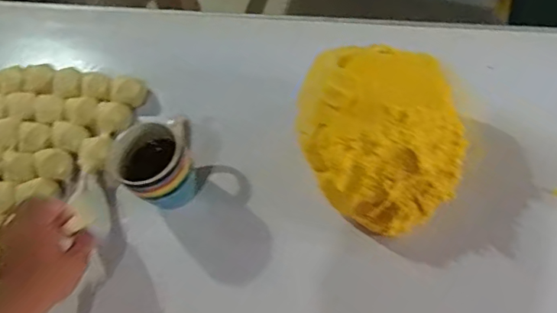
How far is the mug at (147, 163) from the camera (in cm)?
64.7
